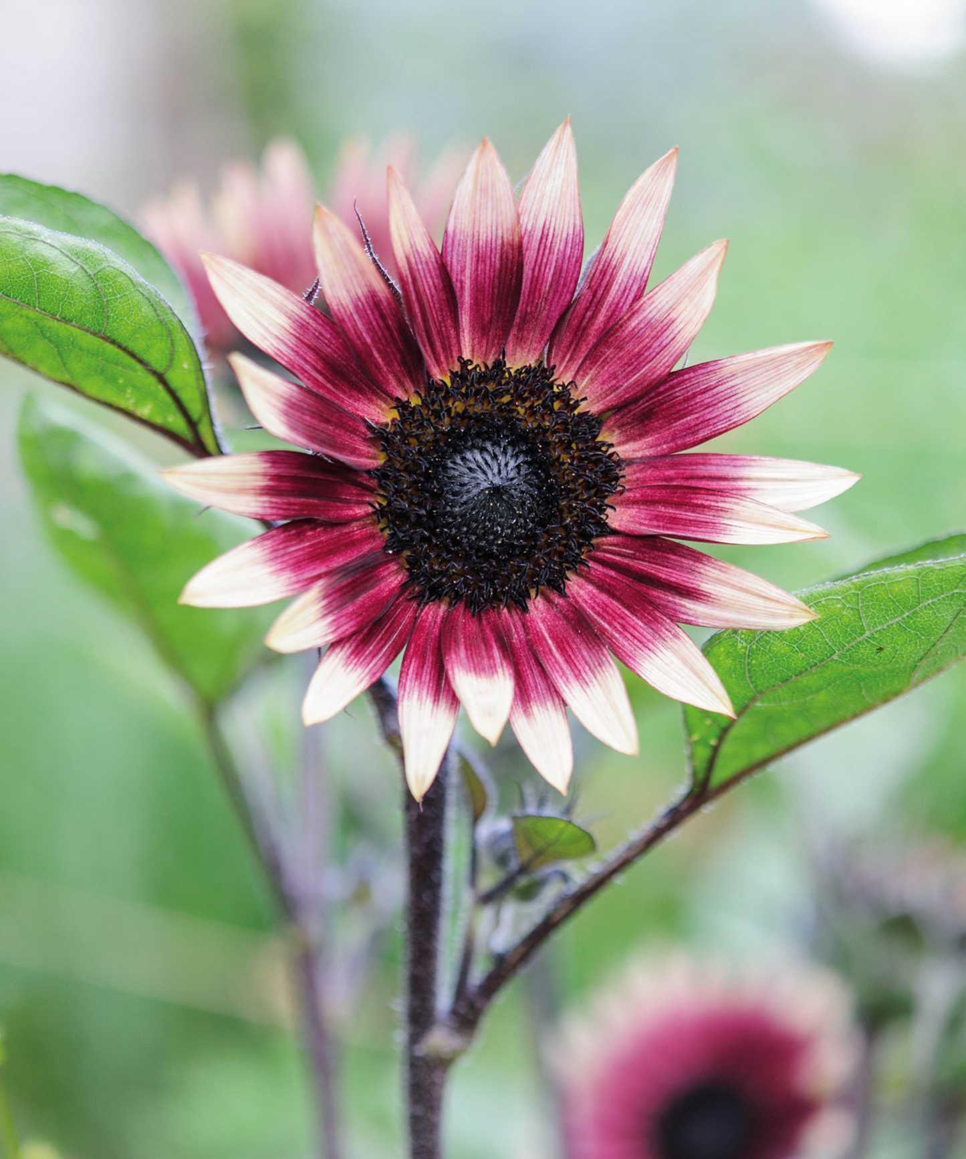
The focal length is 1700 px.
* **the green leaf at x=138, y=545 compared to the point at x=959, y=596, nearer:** The point at x=959, y=596.
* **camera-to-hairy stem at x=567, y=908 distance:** 11 inches.
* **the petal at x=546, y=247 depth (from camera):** 11 inches.
